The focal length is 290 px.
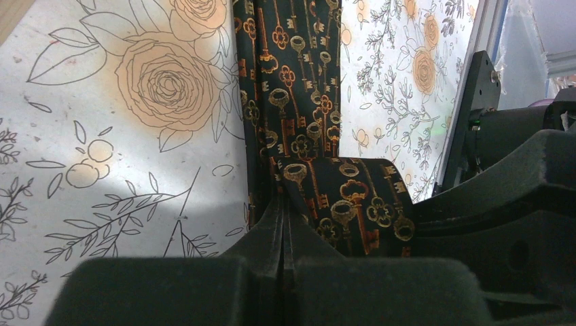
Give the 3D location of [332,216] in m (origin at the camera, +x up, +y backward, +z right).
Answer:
(-0.021, -0.118, 0.017)

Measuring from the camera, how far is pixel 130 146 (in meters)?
0.113

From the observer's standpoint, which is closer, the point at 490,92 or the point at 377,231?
the point at 377,231

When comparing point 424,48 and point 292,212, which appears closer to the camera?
point 292,212

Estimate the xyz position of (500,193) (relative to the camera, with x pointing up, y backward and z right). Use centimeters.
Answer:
(-0.9, -9.1, 6.6)

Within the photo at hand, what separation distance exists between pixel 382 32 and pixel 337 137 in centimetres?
10.1

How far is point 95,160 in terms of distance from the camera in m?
0.106

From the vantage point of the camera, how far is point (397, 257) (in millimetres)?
119

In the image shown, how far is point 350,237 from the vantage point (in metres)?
0.117

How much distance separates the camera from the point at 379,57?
0.702 ft

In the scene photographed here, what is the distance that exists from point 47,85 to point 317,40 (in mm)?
127

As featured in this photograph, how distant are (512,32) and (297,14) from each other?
0.403m

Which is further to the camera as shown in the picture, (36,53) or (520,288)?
(36,53)

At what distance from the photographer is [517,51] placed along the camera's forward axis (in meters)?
0.412

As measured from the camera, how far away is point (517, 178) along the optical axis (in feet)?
0.286

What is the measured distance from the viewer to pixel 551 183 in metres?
0.077

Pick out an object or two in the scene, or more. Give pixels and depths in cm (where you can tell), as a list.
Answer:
- brown key-patterned tie (292,102)
- bench (102,170): 10.7 cm

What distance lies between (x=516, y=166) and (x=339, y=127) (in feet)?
0.322
